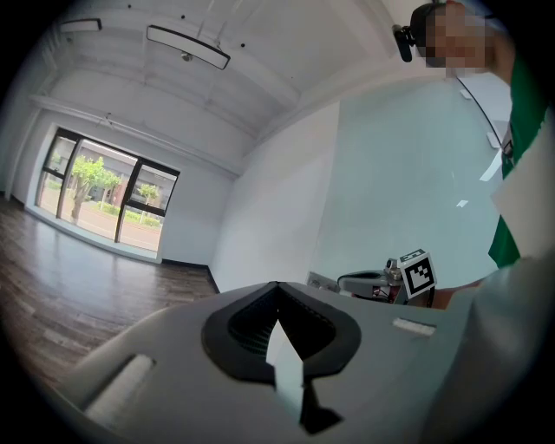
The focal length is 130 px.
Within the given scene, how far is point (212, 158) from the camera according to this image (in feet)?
6.722

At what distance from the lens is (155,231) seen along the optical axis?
1.977 metres

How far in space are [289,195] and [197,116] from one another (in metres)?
2.614

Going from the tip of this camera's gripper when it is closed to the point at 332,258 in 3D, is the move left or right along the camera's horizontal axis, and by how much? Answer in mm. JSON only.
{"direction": "right", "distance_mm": 262}

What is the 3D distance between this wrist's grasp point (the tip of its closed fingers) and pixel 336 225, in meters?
0.605

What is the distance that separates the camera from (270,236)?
3.683 feet

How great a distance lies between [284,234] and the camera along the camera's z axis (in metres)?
0.986

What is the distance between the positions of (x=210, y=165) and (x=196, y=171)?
303mm

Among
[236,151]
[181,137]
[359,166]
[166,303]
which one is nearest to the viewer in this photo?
[359,166]

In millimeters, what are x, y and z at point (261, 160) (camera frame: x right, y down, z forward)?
(-232, -867, 1815)

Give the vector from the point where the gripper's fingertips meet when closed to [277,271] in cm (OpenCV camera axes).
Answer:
(-0.9, 33.3, 81.8)

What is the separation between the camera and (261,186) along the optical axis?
1.554m

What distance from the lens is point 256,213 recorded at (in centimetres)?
144.8

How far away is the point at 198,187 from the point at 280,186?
1.856 m

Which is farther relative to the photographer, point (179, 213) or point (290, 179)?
point (179, 213)

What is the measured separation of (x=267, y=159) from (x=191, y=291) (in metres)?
2.154

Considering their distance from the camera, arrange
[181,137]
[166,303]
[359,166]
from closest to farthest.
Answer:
[359,166] → [166,303] → [181,137]

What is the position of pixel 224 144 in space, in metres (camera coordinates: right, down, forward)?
(-1.091, -1.555, 2.363)

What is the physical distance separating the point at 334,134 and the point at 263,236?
1056 mm

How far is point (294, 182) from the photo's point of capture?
1.082 m

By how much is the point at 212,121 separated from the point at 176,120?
0.705 metres

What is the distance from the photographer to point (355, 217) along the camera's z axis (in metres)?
0.569

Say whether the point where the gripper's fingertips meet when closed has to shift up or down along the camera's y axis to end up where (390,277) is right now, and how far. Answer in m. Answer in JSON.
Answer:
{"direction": "down", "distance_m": 0.058}

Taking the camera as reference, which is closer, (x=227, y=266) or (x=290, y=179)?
(x=290, y=179)

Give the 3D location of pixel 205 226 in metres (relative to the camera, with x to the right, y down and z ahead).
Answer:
(-1.388, 0.136, 2.360)

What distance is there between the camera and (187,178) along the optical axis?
6.874 feet

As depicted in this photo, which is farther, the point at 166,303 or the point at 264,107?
the point at 264,107
